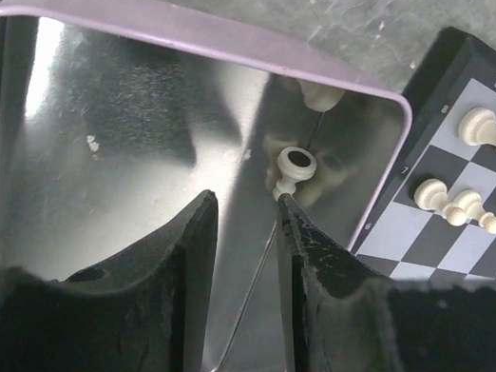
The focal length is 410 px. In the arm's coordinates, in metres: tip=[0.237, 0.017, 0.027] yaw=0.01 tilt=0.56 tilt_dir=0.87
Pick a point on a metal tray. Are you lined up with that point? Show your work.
Metal tray: at (131, 107)
Spot straight below the gripper: (227, 167)
Error right in the image ≈ -0.034 m
Error up in the image ≈ 0.030 m
Image right, in the arm's axes = (cos(yaw), sin(yaw)) = (cos(0.01), sin(0.01)) = (1.000, 0.010)
Image up, in the arm's axes = (-sin(yaw), cos(yaw)) = (-0.010, 1.000)
Move = error right · image right + error up · image up = -0.034 · (1.000, 0.010) + 0.030 · (-0.010, 1.000) = (-0.034, 0.030) m
Goal = tip + move = (0.237, 0.017) + (-0.034, 0.030) = (0.203, 0.047) m
Length of the move = √((-0.034)² + 0.030²) = 0.045 m
Lined up (within 0.02 m)? 0.045 ≥ 0.02, so no
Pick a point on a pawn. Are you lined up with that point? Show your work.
Pawn: at (430, 193)
Spot straight below the gripper: (227, 167)
Error right in the image ≈ 0.091 m
Error up in the image ≈ -0.021 m
Image right, in the arm's axes = (cos(yaw), sin(yaw)) = (cos(0.01), sin(0.01)) = (1.000, 0.010)
Image up, in the arm's axes = (-sin(yaw), cos(yaw)) = (-0.010, 1.000)
Move = error right · image right + error up · image up = 0.091 · (1.000, 0.010) + (-0.021) · (-0.010, 1.000) = (0.091, -0.020) m
Goal = tip + move = (0.237, 0.017) + (0.091, -0.020) = (0.328, -0.003) m
Length of the move = √(0.091² + (-0.020)²) = 0.093 m
Lined up (within 0.02 m)? 0.093 ≥ 0.02, so no
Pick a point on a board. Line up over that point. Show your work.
Board: at (410, 245)
Spot straight below the gripper: (227, 167)
Error right in the image ≈ 0.093 m
Error up in the image ≈ -0.058 m
Image right, in the arm's axes = (cos(yaw), sin(yaw)) = (cos(0.01), sin(0.01)) = (1.000, 0.010)
Image up, in the arm's axes = (-sin(yaw), cos(yaw)) = (-0.010, 1.000)
Move = error right · image right + error up · image up = 0.093 · (1.000, 0.010) + (-0.058) · (-0.010, 1.000) = (0.094, -0.057) m
Goal = tip + move = (0.237, 0.017) + (0.094, -0.057) = (0.331, -0.040) m
Length of the move = √(0.094² + (-0.057)²) = 0.110 m
Lined up to begin with (within 0.02 m)? 0.110 ≥ 0.02, so no
